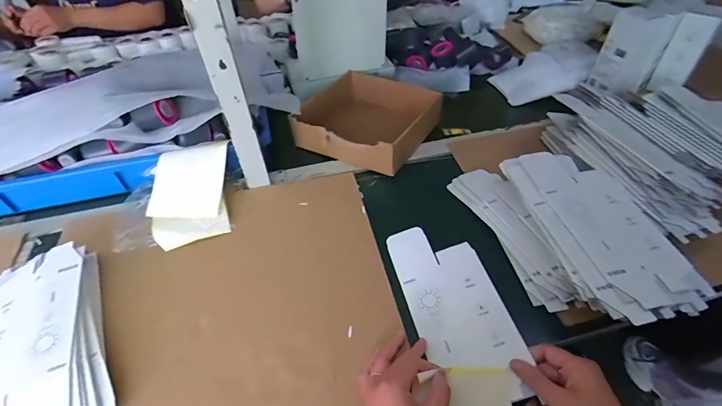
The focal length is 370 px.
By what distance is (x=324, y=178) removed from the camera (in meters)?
0.70

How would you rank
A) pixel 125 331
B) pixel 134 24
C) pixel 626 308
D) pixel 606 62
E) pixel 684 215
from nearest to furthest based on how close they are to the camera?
pixel 626 308 → pixel 125 331 → pixel 684 215 → pixel 606 62 → pixel 134 24

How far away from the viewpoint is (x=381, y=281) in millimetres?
543

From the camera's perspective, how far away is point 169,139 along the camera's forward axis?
64.7 cm

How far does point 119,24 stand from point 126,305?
3.505 ft

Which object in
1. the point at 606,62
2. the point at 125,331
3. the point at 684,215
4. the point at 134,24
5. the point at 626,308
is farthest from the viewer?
the point at 134,24

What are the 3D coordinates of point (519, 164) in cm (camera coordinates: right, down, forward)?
(26.2, -6.3, 60.0)

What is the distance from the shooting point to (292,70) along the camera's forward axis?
3.011 ft

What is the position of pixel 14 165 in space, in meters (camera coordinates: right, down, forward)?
(-0.564, -0.060, 0.600)

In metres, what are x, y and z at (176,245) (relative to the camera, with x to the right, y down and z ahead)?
(-0.299, 0.068, 0.595)

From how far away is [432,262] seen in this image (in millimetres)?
547

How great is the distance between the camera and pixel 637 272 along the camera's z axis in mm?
453

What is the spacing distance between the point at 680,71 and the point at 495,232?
0.61 meters

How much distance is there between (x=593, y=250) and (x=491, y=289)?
0.14m

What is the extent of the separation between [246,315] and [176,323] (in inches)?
3.71

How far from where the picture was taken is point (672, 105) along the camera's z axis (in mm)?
689

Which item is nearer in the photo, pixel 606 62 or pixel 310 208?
pixel 310 208

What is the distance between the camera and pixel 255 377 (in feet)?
1.49

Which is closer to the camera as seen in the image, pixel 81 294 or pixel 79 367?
pixel 79 367

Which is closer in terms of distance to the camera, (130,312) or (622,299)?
(622,299)

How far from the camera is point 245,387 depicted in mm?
447

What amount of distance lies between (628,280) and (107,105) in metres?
0.84

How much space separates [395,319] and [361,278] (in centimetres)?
8.3
